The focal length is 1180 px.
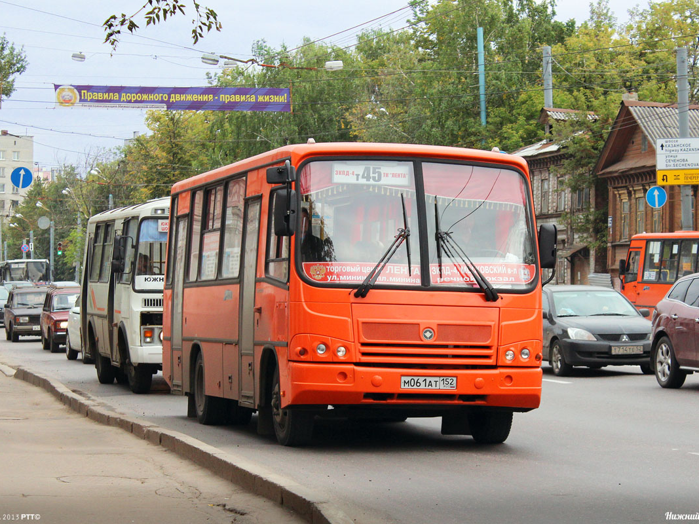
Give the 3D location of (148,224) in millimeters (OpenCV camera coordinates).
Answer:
(-3163, -592, 18517)

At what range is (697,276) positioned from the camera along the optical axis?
18.0 metres

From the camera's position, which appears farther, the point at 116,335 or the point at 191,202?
the point at 116,335

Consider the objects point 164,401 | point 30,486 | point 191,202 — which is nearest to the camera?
point 30,486

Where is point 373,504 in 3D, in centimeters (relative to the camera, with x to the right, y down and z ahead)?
(15, 158, 765)

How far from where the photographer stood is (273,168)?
10340mm

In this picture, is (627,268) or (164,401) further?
(627,268)

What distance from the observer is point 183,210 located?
14581 millimetres

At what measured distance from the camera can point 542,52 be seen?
75.6 metres

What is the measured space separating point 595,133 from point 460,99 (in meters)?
12.1

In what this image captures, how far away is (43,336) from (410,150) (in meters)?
26.1

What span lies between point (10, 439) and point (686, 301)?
10422 mm

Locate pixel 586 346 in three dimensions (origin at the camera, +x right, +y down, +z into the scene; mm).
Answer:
(4183, 1496, 20728)

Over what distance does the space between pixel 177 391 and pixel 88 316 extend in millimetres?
7974

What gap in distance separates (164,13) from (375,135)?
64.8 metres

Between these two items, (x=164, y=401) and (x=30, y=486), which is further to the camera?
(x=164, y=401)

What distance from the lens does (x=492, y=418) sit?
36.7 feet

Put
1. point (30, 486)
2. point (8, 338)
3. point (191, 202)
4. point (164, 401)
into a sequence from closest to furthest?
1. point (30, 486)
2. point (191, 202)
3. point (164, 401)
4. point (8, 338)

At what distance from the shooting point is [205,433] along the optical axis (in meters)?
12.4

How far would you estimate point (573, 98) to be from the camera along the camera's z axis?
225 feet

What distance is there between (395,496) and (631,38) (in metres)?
75.8

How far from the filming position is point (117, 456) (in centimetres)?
1071

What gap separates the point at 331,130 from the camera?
250ft
